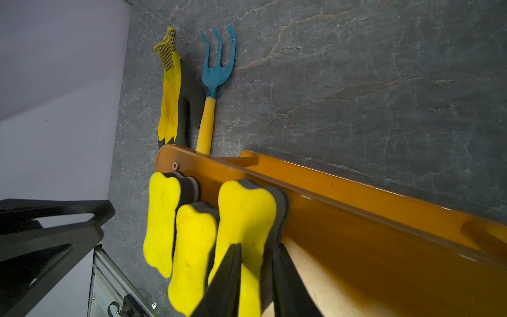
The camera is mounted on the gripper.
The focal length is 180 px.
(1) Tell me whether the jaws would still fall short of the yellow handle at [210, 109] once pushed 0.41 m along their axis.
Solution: No.
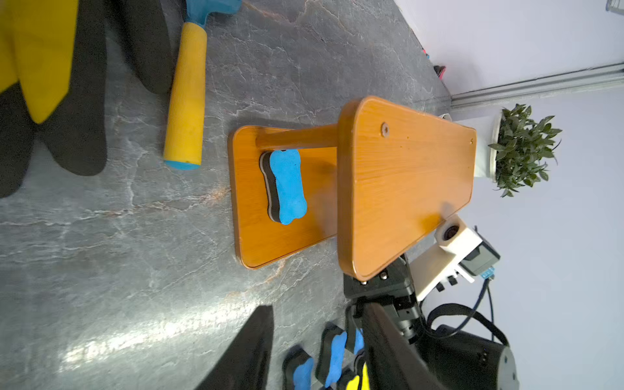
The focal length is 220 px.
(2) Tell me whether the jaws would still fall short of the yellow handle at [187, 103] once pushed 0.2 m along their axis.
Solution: No.
